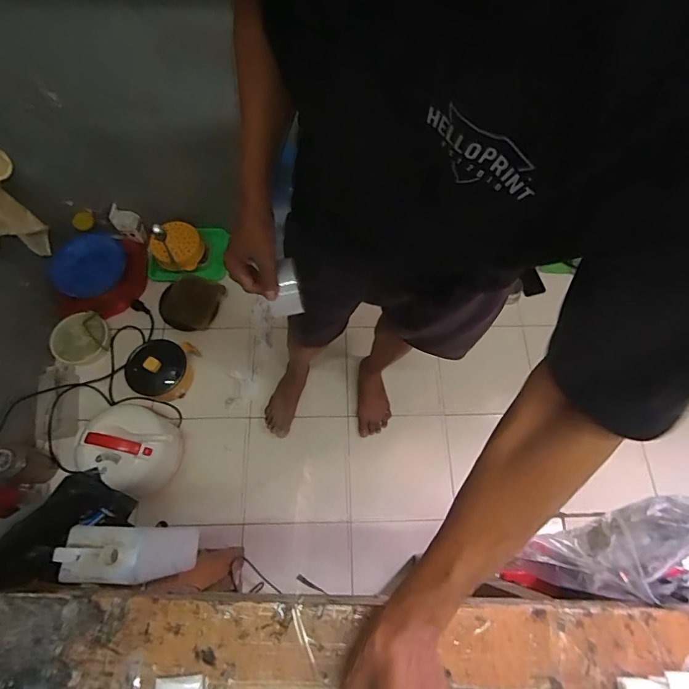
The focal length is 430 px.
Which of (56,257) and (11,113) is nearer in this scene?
(11,113)

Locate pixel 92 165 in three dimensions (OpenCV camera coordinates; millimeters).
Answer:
(-726, -516, 1237)

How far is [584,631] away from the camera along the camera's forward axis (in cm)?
43.1

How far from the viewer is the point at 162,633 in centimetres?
42.3

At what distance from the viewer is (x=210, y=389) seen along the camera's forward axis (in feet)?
4.282

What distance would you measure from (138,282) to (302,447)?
2.580ft

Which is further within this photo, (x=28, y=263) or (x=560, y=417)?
(x=28, y=263)

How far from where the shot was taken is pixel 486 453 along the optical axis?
1.231 feet

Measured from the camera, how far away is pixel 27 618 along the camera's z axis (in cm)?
42.5

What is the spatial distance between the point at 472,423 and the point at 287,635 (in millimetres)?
963

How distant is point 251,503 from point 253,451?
0.144 metres

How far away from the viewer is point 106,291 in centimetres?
139.3

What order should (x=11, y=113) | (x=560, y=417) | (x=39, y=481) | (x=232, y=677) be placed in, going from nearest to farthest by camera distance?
(x=560, y=417) → (x=232, y=677) → (x=11, y=113) → (x=39, y=481)

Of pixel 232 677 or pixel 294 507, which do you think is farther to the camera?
pixel 294 507

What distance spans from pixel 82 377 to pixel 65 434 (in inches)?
6.91

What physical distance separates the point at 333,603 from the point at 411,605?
111 mm

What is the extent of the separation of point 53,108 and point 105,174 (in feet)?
0.675

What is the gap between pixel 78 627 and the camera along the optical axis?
1.385 feet

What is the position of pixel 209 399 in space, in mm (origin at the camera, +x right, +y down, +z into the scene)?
(-406, 165, 1295)

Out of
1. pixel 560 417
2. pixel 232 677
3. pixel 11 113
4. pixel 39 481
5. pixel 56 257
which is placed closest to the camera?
pixel 560 417

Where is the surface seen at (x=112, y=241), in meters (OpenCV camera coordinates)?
(-0.771, -0.341, 1.426)

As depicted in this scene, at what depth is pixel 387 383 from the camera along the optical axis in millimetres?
1306

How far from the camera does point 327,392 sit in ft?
4.360
